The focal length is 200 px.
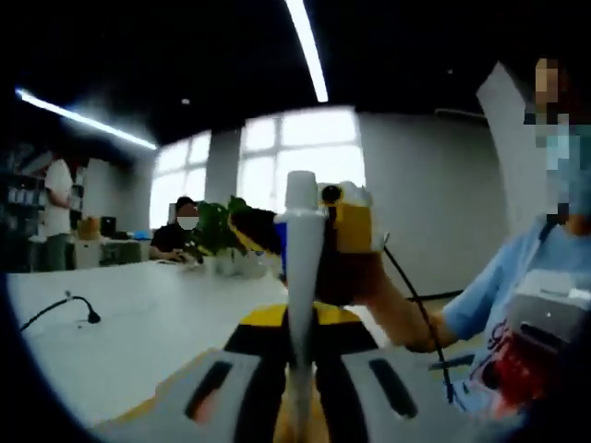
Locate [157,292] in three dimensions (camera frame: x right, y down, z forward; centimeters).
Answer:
(-46.3, 23.4, 46.0)

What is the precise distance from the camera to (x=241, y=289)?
2.010ft

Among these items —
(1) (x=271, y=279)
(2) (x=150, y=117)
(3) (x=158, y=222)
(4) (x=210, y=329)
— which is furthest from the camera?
(3) (x=158, y=222)

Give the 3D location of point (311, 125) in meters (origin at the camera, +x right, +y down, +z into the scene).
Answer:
(0.144, -1.336, 2.507)

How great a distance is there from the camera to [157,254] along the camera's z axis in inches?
40.73

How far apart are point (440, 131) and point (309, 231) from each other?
300.5 cm

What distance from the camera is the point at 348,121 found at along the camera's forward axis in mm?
2384

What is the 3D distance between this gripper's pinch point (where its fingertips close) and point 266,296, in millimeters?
483

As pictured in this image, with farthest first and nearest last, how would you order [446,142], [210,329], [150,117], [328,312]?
[150,117], [446,142], [210,329], [328,312]

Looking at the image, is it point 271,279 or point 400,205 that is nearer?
point 271,279

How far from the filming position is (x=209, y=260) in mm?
754

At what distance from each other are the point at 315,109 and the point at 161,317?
9.535 ft

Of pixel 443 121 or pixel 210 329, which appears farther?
pixel 443 121

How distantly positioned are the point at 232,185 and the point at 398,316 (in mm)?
2789

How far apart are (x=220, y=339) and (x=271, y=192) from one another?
2.405 metres

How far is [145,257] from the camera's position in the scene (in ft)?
7.521

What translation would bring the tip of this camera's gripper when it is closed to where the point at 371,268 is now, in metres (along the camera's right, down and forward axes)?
(0.079, 0.003, 0.072)

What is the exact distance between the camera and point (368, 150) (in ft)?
7.407

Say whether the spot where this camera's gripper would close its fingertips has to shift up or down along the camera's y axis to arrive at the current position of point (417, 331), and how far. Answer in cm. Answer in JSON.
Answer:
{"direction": "down", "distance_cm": 11.5}

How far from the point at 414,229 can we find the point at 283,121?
7.723 ft

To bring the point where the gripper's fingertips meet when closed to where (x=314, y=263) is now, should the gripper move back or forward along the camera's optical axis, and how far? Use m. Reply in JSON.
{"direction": "back", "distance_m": 0.042}

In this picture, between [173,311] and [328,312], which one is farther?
[173,311]

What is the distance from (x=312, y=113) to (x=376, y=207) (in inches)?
63.09

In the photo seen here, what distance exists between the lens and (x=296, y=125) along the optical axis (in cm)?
256.3

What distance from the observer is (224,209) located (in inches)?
33.58

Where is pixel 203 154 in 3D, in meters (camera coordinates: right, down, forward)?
(-1.692, -1.119, 2.903)

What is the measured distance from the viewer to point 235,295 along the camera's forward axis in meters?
0.545
